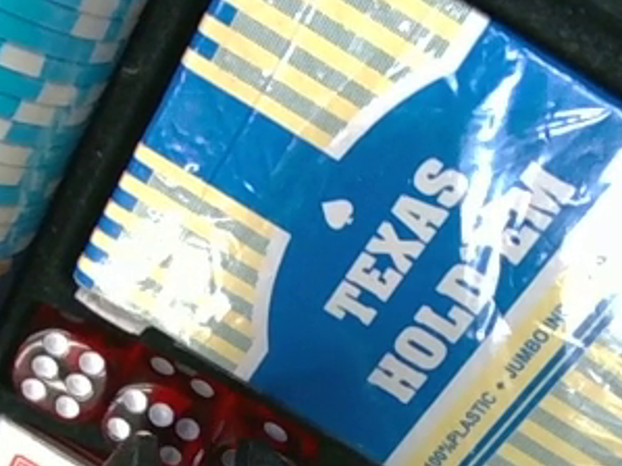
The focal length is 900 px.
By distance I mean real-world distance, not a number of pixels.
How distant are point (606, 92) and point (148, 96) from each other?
0.202 ft

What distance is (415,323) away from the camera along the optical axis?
0.134m

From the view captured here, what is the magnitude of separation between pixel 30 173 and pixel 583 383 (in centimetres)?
8.5

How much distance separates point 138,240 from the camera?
5.35 inches

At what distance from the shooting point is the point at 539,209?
0.416ft

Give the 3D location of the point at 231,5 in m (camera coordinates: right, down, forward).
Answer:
(-0.011, -0.030, 0.123)

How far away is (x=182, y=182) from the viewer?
0.433 ft

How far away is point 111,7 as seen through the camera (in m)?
0.118

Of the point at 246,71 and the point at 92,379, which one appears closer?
the point at 246,71

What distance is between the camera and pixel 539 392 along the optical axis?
0.135 m

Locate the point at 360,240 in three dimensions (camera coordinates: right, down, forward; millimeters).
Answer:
(7, 1, 131)

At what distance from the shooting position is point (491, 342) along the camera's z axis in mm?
134

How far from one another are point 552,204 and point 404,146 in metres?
0.021

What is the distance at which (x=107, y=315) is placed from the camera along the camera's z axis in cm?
14.3

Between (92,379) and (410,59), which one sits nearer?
(410,59)

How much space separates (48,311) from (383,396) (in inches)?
2.22

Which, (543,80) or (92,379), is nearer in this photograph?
(543,80)

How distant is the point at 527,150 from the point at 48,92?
0.209ft

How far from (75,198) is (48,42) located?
30 mm

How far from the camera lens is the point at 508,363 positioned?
0.135m

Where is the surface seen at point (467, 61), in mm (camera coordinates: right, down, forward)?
(20, -22, 122)
